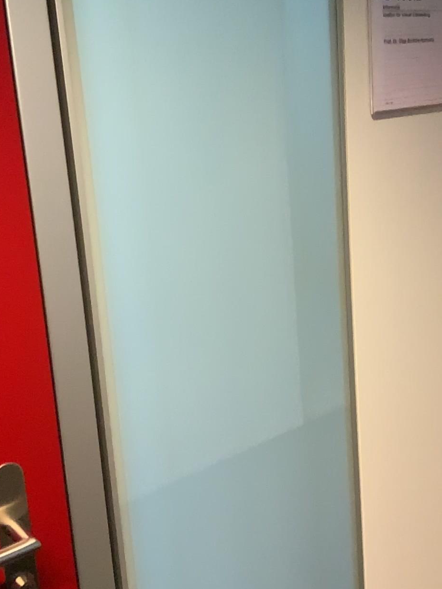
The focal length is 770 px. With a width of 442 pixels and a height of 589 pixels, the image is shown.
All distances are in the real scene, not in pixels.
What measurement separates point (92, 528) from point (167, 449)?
14 cm

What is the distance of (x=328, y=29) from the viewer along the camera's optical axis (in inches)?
45.3

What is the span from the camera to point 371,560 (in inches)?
55.5

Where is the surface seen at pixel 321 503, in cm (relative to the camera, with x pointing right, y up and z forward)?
(17, -35, 130)

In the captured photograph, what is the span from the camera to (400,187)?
129cm

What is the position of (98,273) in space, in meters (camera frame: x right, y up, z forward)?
(-0.15, 0.03, 0.97)

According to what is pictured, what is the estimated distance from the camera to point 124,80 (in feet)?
3.11

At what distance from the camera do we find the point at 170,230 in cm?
103

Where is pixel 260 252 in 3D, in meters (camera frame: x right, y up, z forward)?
(0.06, 0.06, 1.13)

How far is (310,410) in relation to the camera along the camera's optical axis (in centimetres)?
126

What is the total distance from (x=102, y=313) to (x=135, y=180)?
0.17 m

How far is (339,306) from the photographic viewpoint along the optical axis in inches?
49.2

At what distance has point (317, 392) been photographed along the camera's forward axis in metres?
1.26

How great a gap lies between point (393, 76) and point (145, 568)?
2.77 feet

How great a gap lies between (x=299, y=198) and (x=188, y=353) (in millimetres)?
295

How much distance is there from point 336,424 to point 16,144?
0.72m

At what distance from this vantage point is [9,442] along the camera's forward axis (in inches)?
36.5
